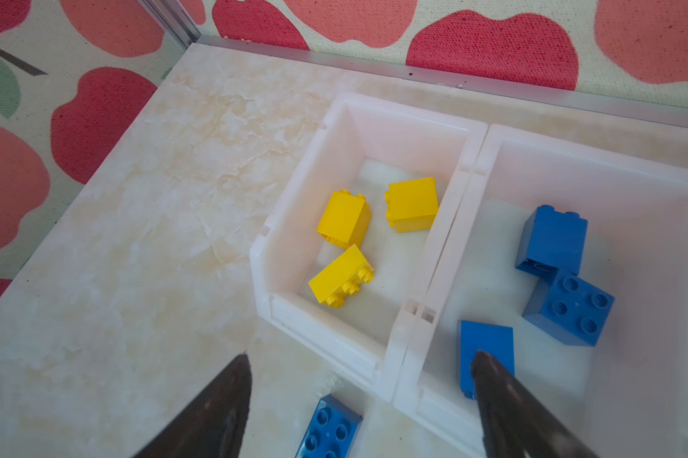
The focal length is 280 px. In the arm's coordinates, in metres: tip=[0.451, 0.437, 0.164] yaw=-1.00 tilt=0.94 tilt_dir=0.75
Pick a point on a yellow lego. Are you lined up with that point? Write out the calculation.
Yellow lego: at (339, 280)
Going straight down, the gripper lands at: (390, 362)
Gap right in the picture ≈ -0.041 m
Gap up in the picture ≈ 0.054 m
Picture right, in the arm's axes = (cos(yaw), sin(yaw)) = (cos(-1.00), sin(-1.00)) = (0.540, -0.841)
Picture up, in the arm's axes = (-sin(yaw), cos(yaw)) = (0.841, 0.540)
Move = gap right × picture right + gap up × picture up = -0.041 × (0.540, -0.841) + 0.054 × (0.841, 0.540) = (0.023, 0.064) m
New position = tip + move = (0.451, 0.437) + (0.023, 0.064) = (0.474, 0.501) m
Length of the move = √(0.023² + 0.064²) = 0.068 m
Lined up (within 0.02 m)? 0.068 ≥ 0.02, so no
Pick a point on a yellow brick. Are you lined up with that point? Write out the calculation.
Yellow brick: at (412, 198)
Going straight down, the gripper lands at: (390, 362)
Gap right in the picture ≈ 0.020 m
Gap up in the picture ≈ 0.113 m
Picture right, in the arm's axes = (cos(yaw), sin(yaw)) = (cos(-1.00), sin(-1.00)) = (0.540, -0.841)
Picture up, in the arm's axes = (-sin(yaw), cos(yaw)) = (0.841, 0.540)
Move = gap right × picture right + gap up × picture up = 0.020 × (0.540, -0.841) + 0.113 × (0.841, 0.540) = (0.106, 0.044) m
New position = tip + move = (0.451, 0.437) + (0.106, 0.044) = (0.557, 0.481) m
Length of the move = √(0.106² + 0.044²) = 0.115 m
Lined up (within 0.02 m)? 0.115 ≥ 0.02, so no
